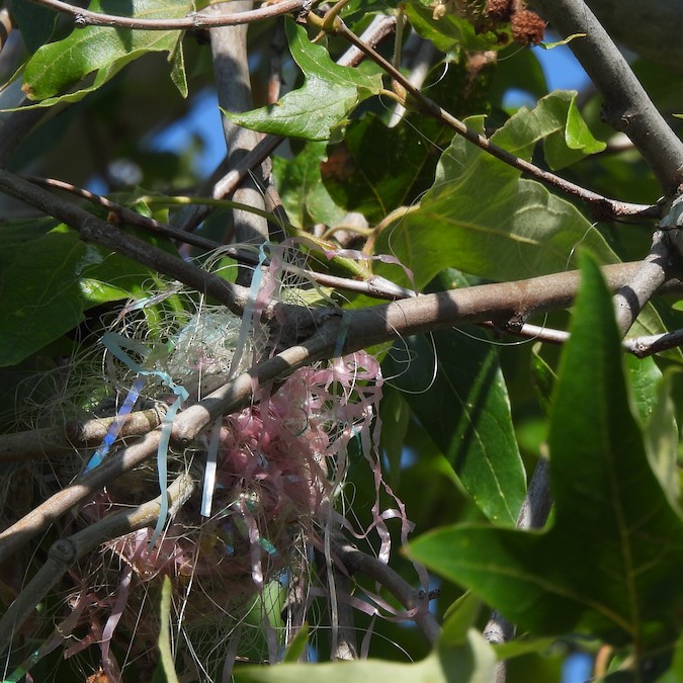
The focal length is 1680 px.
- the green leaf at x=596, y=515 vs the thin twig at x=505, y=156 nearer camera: green leaf
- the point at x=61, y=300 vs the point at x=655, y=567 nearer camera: point at x=655, y=567
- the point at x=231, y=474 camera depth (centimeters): 63
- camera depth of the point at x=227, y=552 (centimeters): 64
